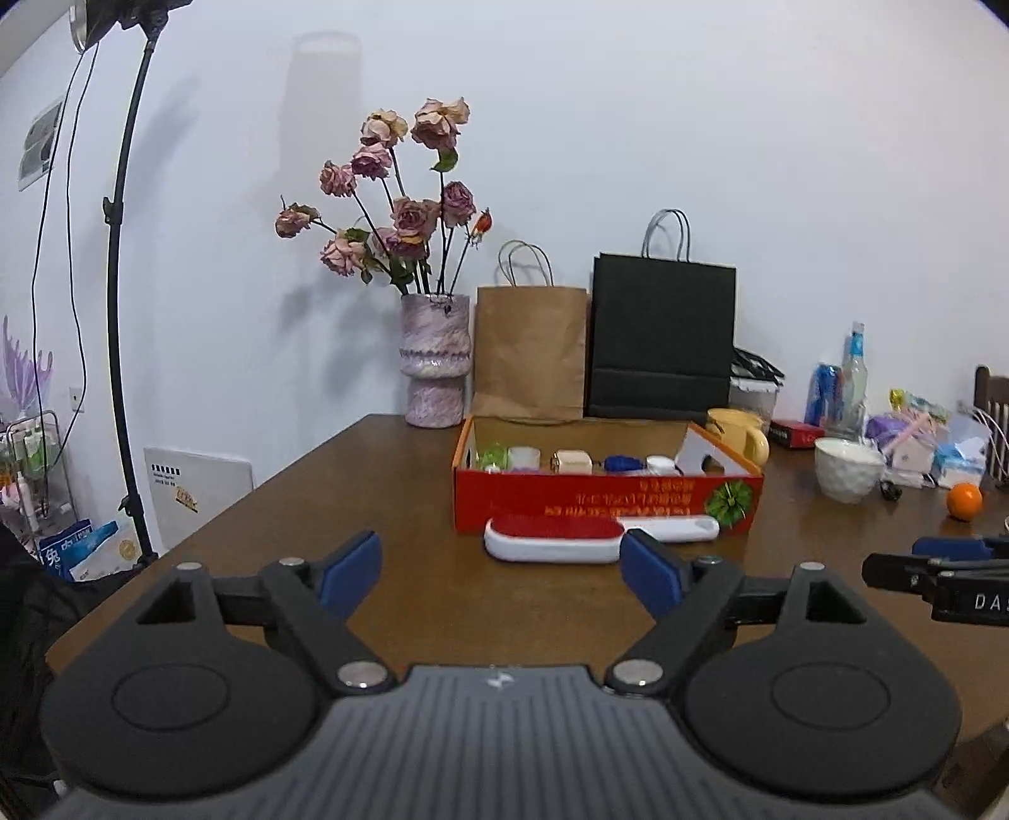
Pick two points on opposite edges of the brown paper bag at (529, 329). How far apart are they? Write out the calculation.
Physical size: about 20.7 cm
Edges: (475, 327), (585, 332)
Size in pixels = sqrt((585 - 475)^2 + (332 - 327)^2) = 110 px
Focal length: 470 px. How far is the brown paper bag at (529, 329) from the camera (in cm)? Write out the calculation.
Depth = focal length * physical size / size in pixels = 470 * 20.7 / 110 = 88.4 cm
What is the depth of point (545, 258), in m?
0.87
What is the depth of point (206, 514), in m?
1.10
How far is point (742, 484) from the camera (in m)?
0.45
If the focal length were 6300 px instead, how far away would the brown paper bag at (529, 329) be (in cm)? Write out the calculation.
Depth = focal length * physical size / size in pixels = 6300 * 20.7 / 110 = 1185.5 cm
